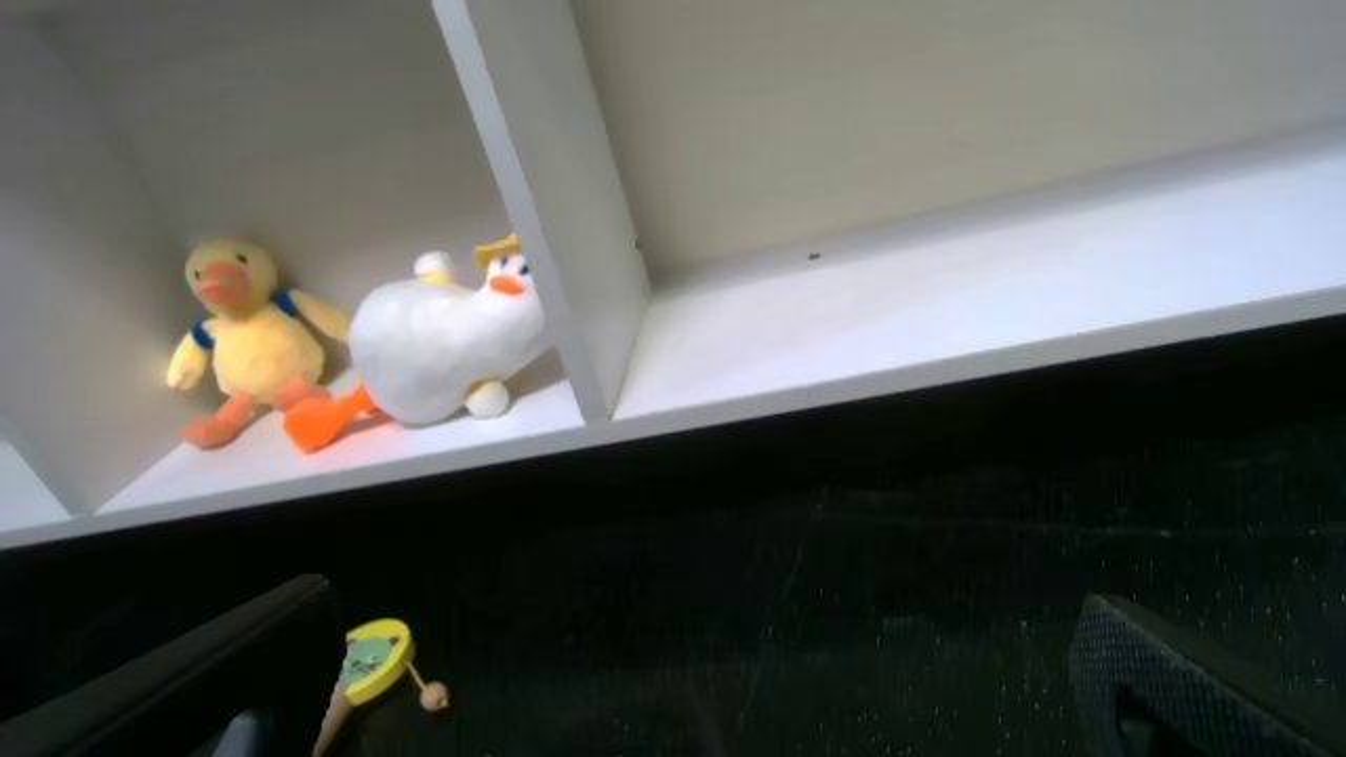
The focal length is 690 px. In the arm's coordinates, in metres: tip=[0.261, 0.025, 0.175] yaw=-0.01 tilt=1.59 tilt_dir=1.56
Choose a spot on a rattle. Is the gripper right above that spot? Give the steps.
Rattle: pixel (375, 663)
Going straight down, the gripper lands: below the image
Offset right in the image ≈ -0.197 m
Offset up in the image ≈ 0.157 m
Image right, in the arm's axes = (cos(yaw), sin(yaw)) = (cos(-0.01), sin(-0.01)) = (1.000, -0.010)
Image up, in the arm's axes = (-sin(yaw), cos(yaw)) = (0.010, 1.000)
Move = offset right × image right + offset up × image up = -0.197 × (1.000, -0.010) + 0.157 × (0.010, 1.000) = (-0.195, 0.159) m
Goal = tip + move = (0.261, 0.025) + (-0.195, 0.159) = (0.066, 0.184) m
Distance to move = √((-0.195)² + 0.159²) = 0.252 m
Lined up (within 0.02 m)? 0.252 ≥ 0.02, so no
